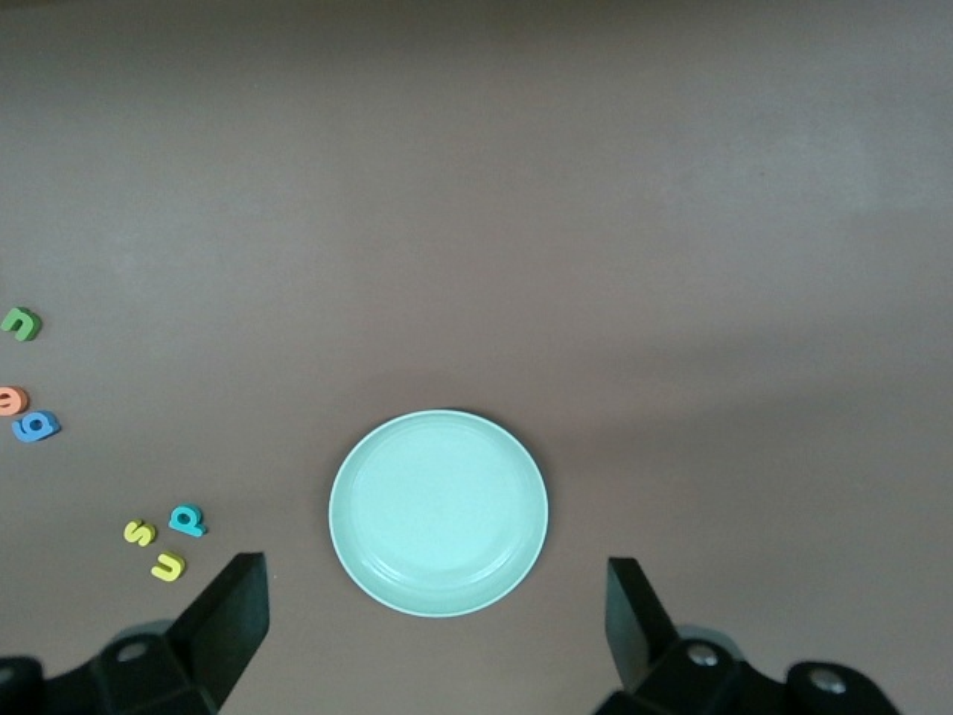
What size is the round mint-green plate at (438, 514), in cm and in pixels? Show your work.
Real size ≈ 19.7 cm
Opposite edges: (329, 513), (547, 513)
Size in the image = 547 − 329 = 218 px
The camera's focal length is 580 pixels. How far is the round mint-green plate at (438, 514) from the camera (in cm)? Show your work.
Distance from the camera = focal length × real size ÷ size in the image = 580 × 19.7 ÷ 218 = 52.4 cm
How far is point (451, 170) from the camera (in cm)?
50.3
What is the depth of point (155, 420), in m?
0.524
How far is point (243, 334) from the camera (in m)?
0.516
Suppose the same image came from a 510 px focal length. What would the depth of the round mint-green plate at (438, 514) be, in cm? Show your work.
Distance from the camera = focal length × real size ÷ size in the image = 510 × 19.7 ÷ 218 = 46.1 cm
